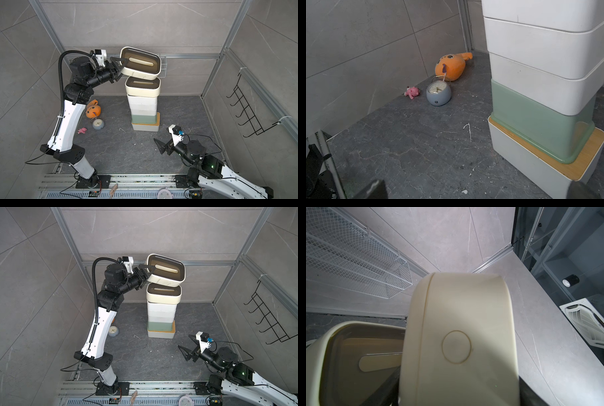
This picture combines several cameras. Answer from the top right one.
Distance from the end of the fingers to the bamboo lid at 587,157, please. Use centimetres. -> 30.9 centimetres.
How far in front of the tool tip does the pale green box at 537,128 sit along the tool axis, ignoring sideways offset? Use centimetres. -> 20.7 centimetres.
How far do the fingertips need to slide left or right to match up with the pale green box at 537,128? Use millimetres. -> 103 millimetres right.
